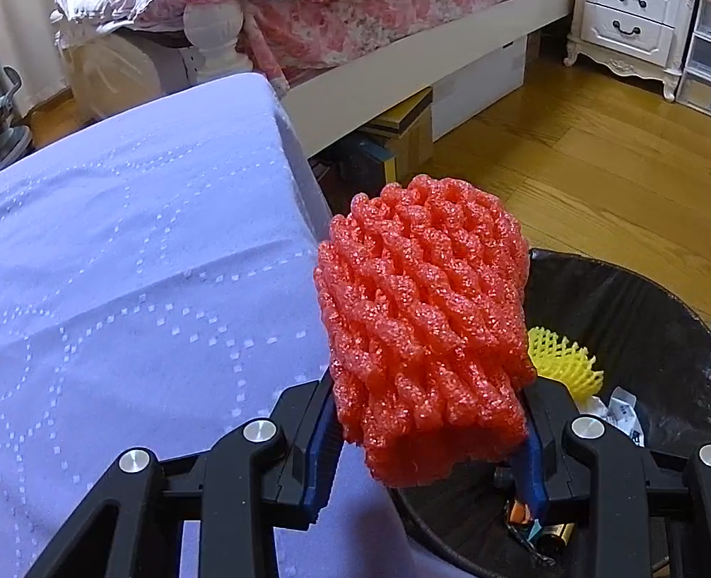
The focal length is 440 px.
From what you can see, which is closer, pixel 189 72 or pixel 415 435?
pixel 415 435

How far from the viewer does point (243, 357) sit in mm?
165

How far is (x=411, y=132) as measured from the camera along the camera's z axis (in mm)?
1057

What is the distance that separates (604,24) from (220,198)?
72.92 inches

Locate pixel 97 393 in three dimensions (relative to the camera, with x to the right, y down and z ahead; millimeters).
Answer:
(-115, 48, 163)

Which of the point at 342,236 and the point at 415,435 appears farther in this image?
the point at 342,236

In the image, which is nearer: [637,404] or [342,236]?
[342,236]

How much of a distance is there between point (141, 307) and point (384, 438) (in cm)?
15.8

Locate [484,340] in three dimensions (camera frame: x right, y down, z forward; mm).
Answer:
(23, 10, 76)

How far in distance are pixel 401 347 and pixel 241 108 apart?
11.26 inches

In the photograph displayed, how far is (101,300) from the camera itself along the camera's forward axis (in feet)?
0.646

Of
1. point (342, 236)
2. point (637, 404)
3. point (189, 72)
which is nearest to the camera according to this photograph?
point (342, 236)

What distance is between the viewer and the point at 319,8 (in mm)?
655

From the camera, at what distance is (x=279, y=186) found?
0.760 ft

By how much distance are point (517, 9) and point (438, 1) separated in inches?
19.06

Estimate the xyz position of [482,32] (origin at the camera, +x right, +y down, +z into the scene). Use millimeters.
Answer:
(352, -749, 1066)

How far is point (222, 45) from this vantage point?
56.0 centimetres

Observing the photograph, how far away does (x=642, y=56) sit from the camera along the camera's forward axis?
4.250 ft

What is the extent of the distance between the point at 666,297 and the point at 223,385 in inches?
13.05

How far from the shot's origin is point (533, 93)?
4.696 ft

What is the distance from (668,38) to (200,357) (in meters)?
1.910

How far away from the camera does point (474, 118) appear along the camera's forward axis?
1339 millimetres

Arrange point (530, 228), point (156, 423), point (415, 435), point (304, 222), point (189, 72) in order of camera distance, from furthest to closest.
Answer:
point (530, 228) → point (189, 72) → point (304, 222) → point (156, 423) → point (415, 435)
